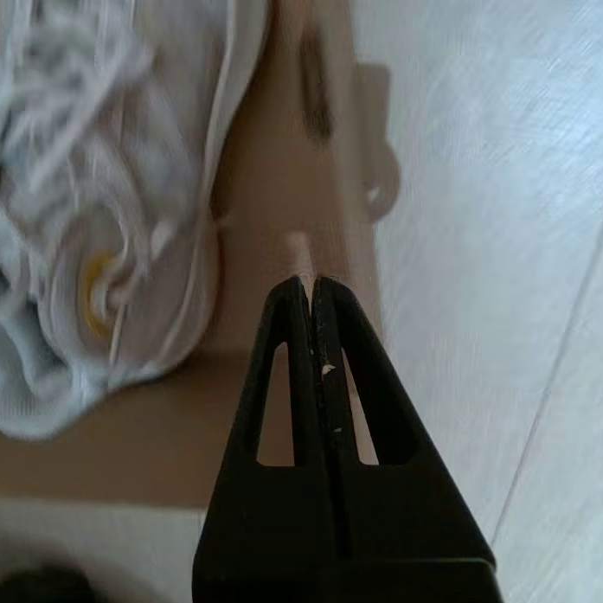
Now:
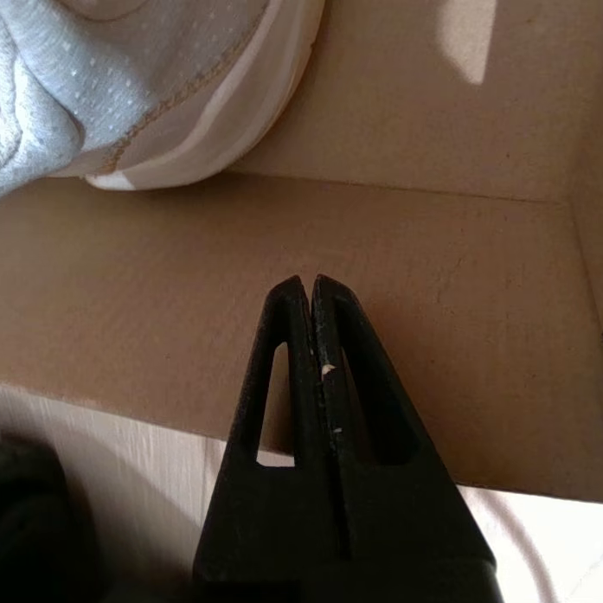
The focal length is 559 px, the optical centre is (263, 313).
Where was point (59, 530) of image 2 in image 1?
out of view
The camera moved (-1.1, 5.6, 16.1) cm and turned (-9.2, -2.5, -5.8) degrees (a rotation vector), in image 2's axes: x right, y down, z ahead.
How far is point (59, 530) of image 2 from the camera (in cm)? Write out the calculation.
In image 1: out of view, so can't triangulate
Depth ≈ 36.3 cm
